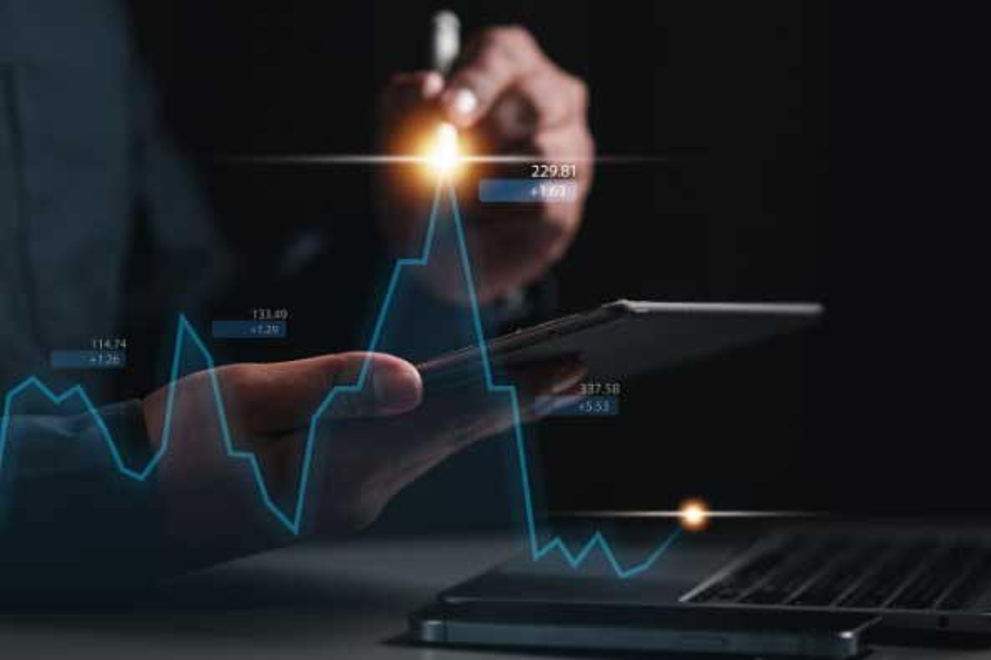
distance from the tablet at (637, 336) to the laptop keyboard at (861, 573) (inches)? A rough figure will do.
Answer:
Roughly 5 inches.
